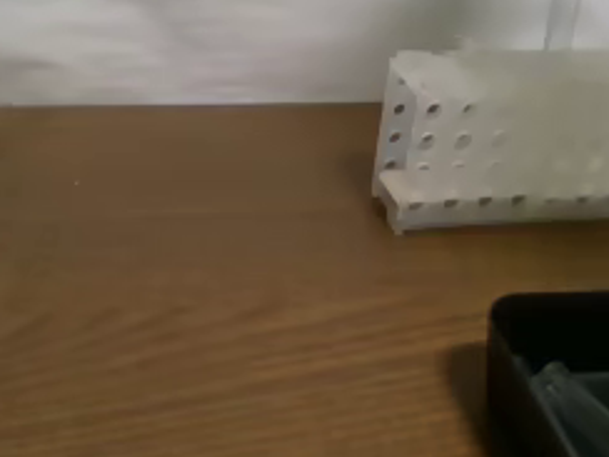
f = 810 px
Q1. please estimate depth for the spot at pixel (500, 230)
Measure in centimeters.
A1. Around 50.5 cm.

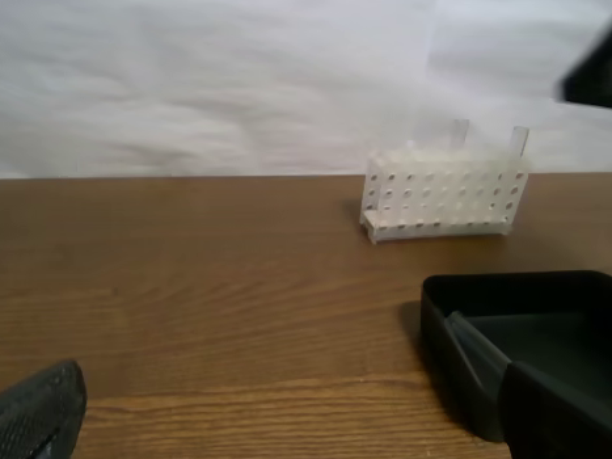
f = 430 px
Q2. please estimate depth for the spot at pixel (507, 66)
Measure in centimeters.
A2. Around 61.4 cm.

